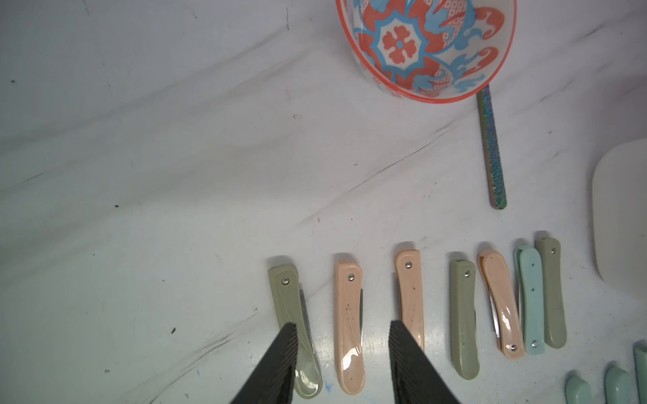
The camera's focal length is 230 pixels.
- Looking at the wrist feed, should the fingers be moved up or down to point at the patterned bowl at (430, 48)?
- Move up in the image.
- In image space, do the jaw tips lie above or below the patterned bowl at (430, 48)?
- In the shot, the jaw tips are below the patterned bowl at (430, 48).
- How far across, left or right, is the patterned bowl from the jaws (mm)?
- Looks like 78 millimeters right.
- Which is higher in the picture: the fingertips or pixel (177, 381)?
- The fingertips are higher in the picture.
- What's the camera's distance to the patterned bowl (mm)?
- I'd estimate 185 millimeters.
